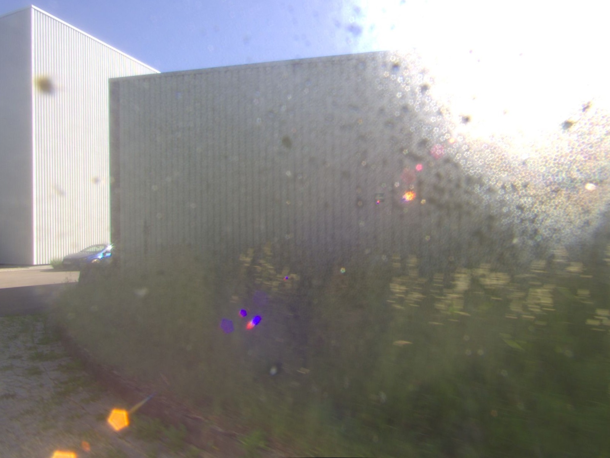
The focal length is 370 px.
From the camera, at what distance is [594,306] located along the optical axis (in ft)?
10.7

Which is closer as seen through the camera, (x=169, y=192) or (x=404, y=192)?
(x=404, y=192)

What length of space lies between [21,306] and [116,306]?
4.39m

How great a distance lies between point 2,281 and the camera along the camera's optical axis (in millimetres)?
13967

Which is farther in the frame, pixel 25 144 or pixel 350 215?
pixel 25 144

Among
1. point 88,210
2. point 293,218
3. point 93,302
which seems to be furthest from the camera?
point 88,210

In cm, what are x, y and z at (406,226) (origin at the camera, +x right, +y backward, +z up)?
(204, -734, 4)

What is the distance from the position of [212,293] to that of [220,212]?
5.15 meters

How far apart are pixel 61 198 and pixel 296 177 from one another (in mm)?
21459

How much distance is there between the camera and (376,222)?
7.64 meters

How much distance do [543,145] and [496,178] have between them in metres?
0.91

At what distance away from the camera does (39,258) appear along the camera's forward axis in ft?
74.8

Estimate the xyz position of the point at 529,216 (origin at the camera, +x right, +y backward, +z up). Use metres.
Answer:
(4.01, -6.44, 0.22)

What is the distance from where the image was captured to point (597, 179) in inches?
237

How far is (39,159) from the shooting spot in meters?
23.0

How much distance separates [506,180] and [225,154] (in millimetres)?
6183

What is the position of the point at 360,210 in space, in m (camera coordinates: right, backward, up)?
(1.17, -7.80, 0.37)

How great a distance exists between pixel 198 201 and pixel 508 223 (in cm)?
700

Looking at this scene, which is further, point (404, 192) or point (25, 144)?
point (25, 144)

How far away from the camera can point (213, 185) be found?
30.7 ft

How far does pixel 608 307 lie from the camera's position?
3182 mm

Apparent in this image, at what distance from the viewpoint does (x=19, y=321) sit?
733cm

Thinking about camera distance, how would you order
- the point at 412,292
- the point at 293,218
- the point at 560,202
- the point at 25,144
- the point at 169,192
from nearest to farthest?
the point at 412,292 → the point at 560,202 → the point at 293,218 → the point at 169,192 → the point at 25,144
